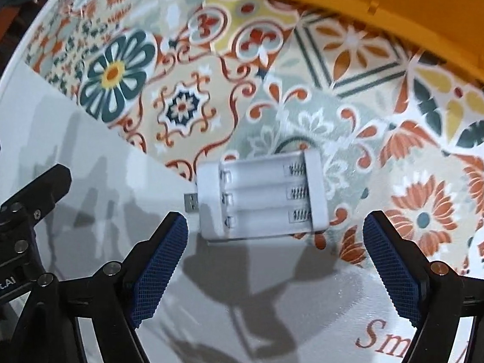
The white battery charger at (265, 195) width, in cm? ~5 centimeters
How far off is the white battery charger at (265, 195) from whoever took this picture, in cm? ~15 centimeters
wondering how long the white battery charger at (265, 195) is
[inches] ~3 inches
